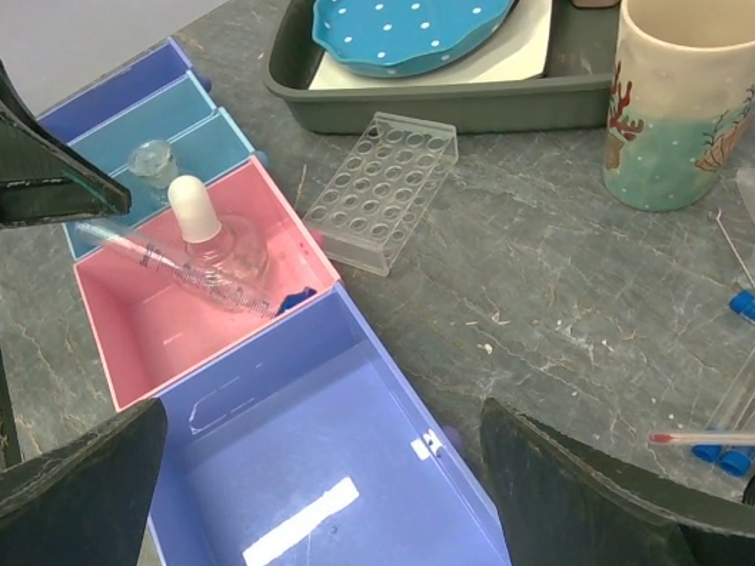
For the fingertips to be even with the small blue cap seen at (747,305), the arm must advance 15.7cm.
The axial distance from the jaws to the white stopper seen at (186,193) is 23.9cm.
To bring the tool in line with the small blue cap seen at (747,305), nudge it right.
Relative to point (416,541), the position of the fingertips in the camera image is higher.
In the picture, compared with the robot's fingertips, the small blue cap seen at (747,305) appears higher.
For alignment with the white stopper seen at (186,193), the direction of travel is left.
